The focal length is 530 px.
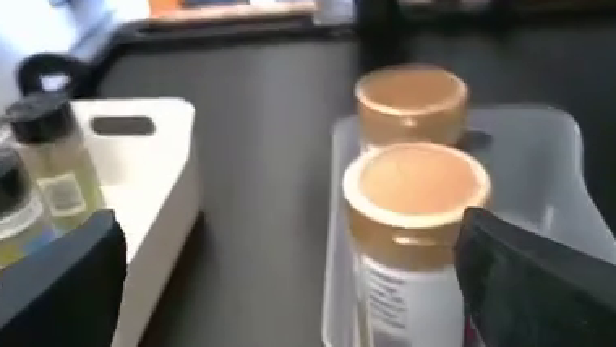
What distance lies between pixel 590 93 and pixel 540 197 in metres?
0.22

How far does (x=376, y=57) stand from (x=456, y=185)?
16.89 inches

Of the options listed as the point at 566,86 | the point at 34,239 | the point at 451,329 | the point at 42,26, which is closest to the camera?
the point at 451,329

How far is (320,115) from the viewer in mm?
529

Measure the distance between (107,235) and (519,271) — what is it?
0.225ft

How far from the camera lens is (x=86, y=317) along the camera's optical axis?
8.1 cm

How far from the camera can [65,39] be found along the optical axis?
3518 millimetres

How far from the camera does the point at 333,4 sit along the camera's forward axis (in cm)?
75.5

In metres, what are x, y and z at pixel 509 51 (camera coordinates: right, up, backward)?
(0.224, 0.138, -0.613)

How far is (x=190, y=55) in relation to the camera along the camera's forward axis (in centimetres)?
70.1

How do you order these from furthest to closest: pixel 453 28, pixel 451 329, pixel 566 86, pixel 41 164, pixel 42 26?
pixel 42 26
pixel 453 28
pixel 566 86
pixel 41 164
pixel 451 329

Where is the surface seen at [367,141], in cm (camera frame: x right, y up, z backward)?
(3.2, 1.8, -30.0)

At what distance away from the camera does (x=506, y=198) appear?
14.59 inches

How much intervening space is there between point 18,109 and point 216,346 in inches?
8.23

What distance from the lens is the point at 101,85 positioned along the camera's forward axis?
25.72 inches

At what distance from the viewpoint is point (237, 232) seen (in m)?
0.39

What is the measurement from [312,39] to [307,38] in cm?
1.1

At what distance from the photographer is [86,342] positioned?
81mm

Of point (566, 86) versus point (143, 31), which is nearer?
point (566, 86)

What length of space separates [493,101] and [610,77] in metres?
0.12

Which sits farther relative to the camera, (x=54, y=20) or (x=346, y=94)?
(x=54, y=20)

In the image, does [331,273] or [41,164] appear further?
[41,164]

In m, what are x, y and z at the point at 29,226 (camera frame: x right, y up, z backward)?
(-0.164, -0.031, -0.292)
